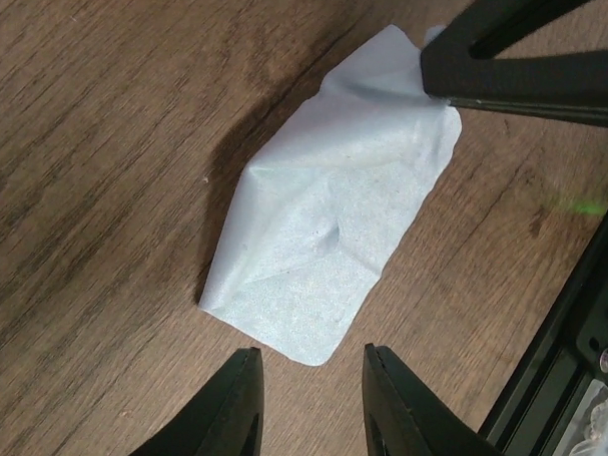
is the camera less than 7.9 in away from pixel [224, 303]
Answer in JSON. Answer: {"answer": true}
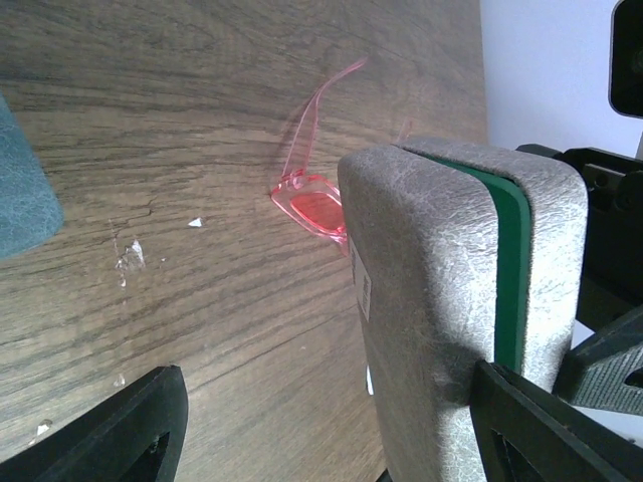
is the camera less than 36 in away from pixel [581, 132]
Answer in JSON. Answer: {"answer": true}
